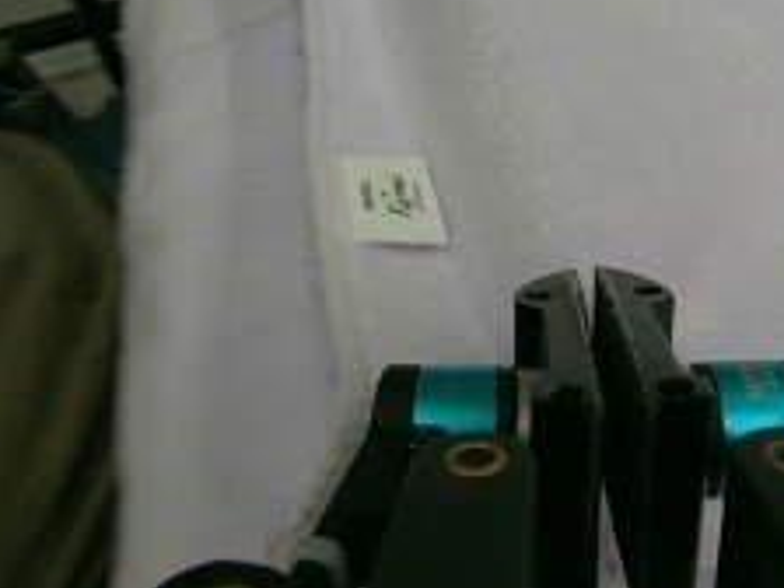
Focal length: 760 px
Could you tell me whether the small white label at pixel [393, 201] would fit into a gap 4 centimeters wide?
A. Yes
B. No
A.
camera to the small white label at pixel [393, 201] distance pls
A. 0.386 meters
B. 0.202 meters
B.
